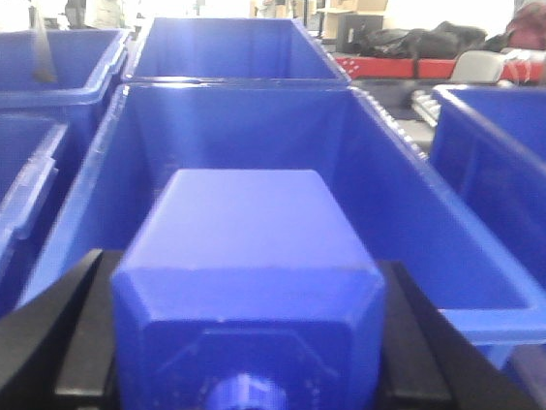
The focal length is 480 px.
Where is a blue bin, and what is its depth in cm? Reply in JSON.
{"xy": [219, 50], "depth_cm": 110.1}
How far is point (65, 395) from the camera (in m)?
0.074
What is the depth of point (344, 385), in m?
0.072
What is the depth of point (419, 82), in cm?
126.3
